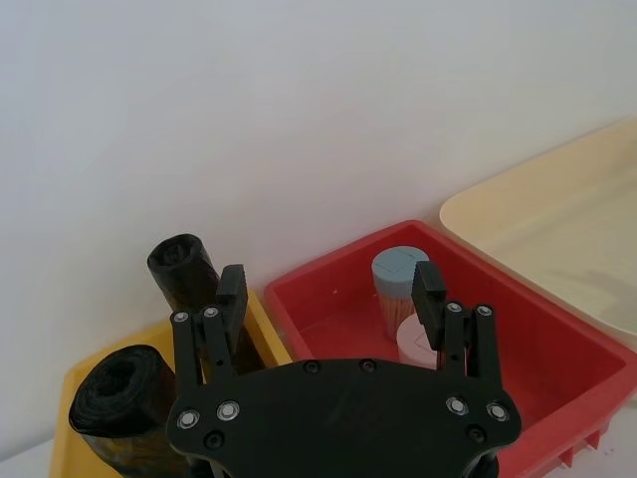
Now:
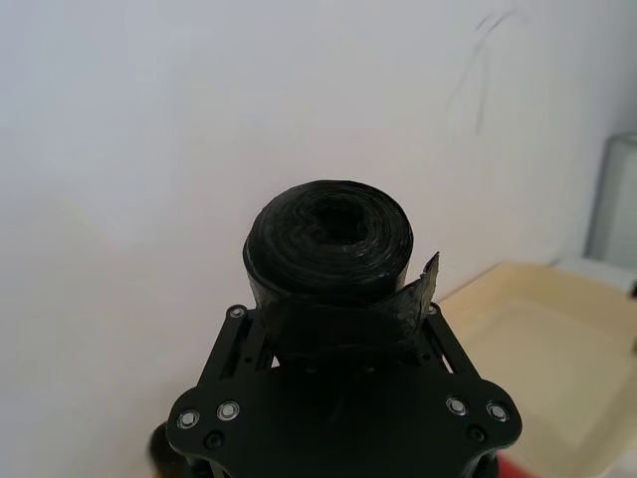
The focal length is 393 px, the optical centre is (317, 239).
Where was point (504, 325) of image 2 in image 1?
[633, 191]
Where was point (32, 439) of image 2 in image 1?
[74, 239]
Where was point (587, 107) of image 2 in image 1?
out of view
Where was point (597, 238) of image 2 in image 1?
out of view
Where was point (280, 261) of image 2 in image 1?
moved
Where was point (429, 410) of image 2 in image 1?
on the gripper
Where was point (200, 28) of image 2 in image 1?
out of view
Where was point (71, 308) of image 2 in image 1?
[76, 103]
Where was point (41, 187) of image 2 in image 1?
out of view
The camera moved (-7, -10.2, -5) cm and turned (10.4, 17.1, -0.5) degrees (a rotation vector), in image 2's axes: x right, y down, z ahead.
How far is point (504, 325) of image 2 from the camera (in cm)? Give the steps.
In image 1: (633, 191)
Lens distortion: small
Corrected for the turn = (633, 191) rotated by (-10.4, -17.1, 0.5) degrees = (472, 267)
Disparity in y = 267 - 325 = -58 px
Pixels from centre = 267 - 239 = 28 px
Depth = (focal length * move down - pixels from centre * move ahead) / disparity = (393 * (-10.2) - 28 * (-5)) / (-58) = (-4008.6 - (-140)) / (-58) = -3868.6 / (-58) = 66.7 cm
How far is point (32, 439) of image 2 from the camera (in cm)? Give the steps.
In image 1: (74, 239)
Lens distortion: small
Corrected for the turn = (74, 239) rotated by (-10.4, -17.1, 0.5) degrees = (-141, 319)
Disparity in x = -141 - 32 = -173 px
Pixels from centre = -141 - 317 = -458 px
Depth = (focal length * move right - pixels from centre * move ahead) / disparity = (393 * (-7) - (-458) * (-5)) / (-173) = (-2751 - 2290) / (-173) = -5041 / (-173) = 29.1 cm
